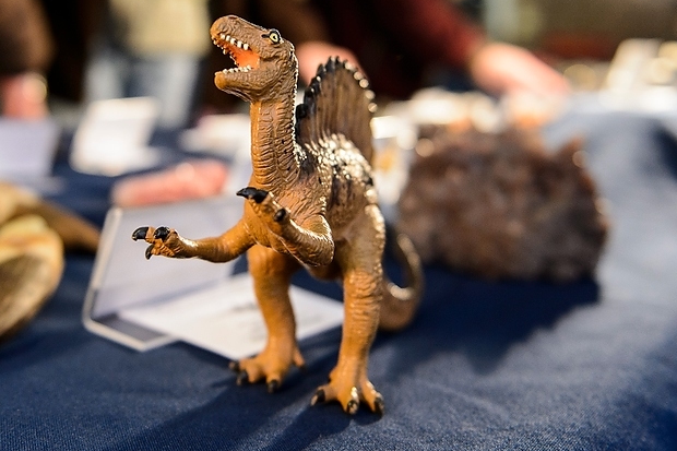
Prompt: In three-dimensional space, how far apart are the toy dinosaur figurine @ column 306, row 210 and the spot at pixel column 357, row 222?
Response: About 3.0 centimetres.

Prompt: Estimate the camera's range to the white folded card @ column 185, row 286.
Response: About 35.1 centimetres.

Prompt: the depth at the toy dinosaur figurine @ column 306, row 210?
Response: About 24.8 centimetres.

